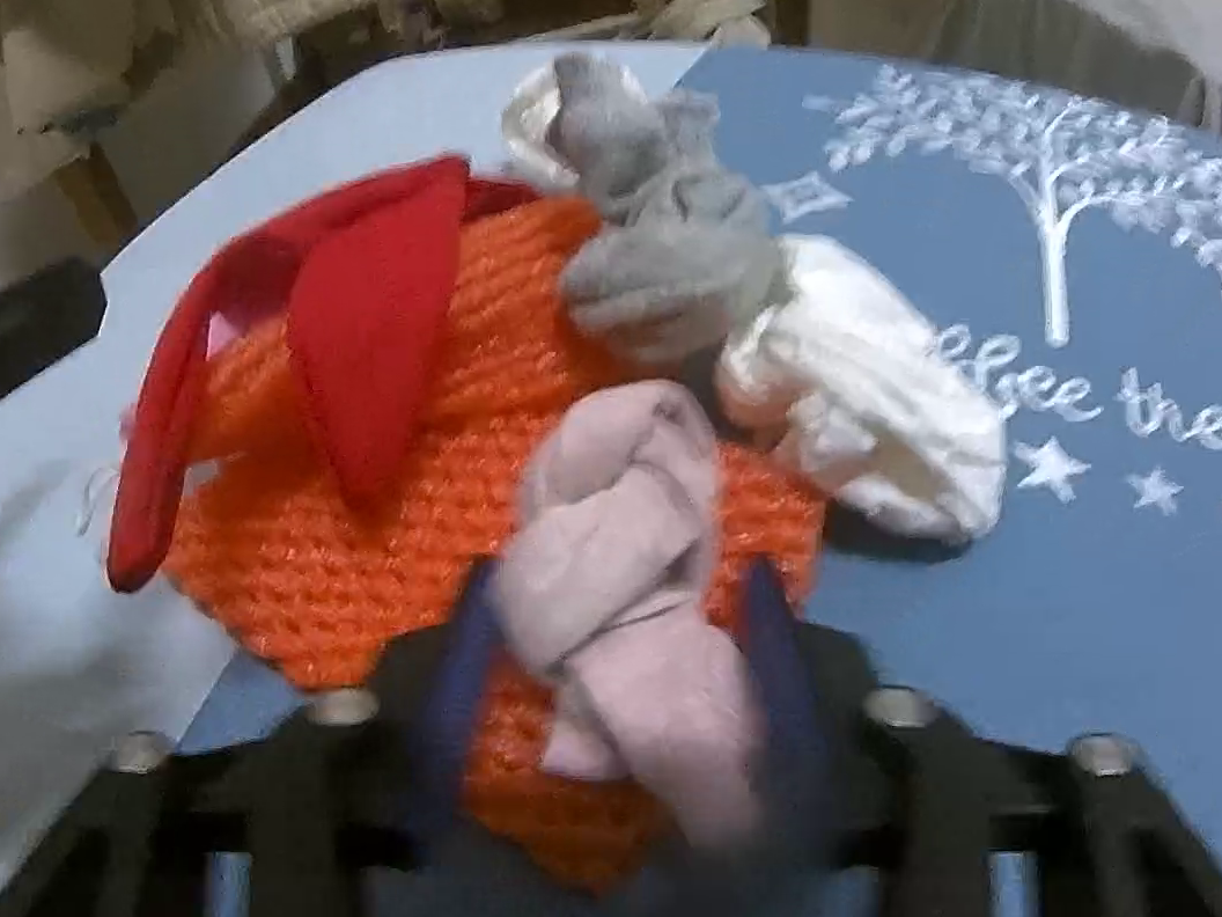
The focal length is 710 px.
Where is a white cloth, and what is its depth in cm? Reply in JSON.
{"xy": [875, 395], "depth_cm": 12.5}
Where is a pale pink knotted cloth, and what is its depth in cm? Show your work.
Position in the image: (630, 558)
Endpoints: (506, 646), (704, 612)
Size in the image = √((704 − 506)² + (646 − 612)²) = 201 px
Actual size ≈ 3.1 cm
Depth = focal length × actual size / size in the image = 710 × 3.1 / 201 = 11.0 cm
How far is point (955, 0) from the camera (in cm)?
49.4
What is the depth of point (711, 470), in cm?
12.5
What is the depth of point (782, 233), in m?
0.225
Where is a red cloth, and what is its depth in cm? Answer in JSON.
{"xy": [366, 337], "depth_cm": 13.2}
